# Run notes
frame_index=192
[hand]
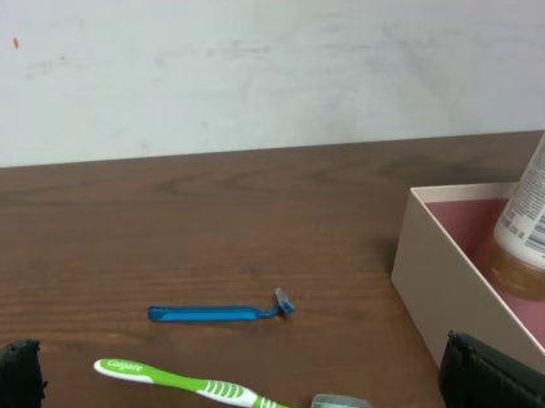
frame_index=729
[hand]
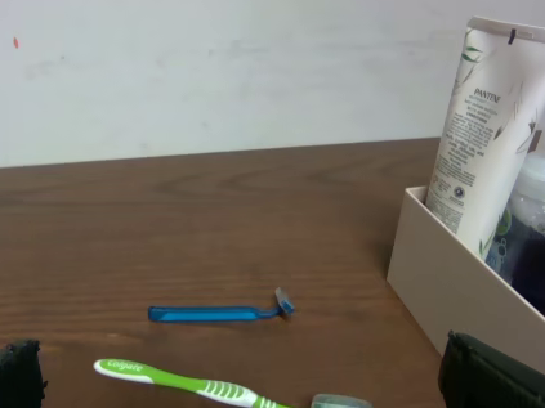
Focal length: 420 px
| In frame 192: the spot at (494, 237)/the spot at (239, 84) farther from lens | The spot at (239, 84) |
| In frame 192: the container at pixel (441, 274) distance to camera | 30 cm |
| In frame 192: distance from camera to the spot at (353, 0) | 54 cm |
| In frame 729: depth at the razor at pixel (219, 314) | 33 cm |
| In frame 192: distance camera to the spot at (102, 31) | 50 cm |
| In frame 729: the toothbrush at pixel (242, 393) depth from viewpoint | 27 cm |
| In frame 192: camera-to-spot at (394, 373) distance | 29 cm |
